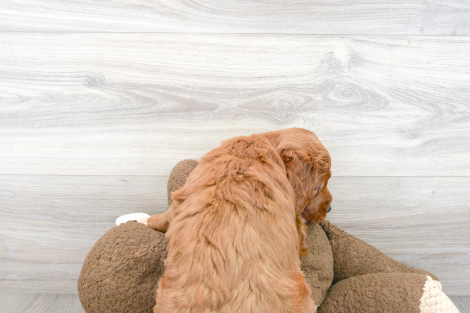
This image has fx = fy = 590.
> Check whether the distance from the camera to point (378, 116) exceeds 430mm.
Yes.
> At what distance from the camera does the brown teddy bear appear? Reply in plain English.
Somewhere near 728mm.
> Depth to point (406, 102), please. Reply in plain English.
Its depth is about 791mm.
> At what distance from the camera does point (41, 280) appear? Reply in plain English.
Around 858mm.
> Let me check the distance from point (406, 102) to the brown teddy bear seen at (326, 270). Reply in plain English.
About 257mm.
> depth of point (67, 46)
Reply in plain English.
About 776mm from the camera.
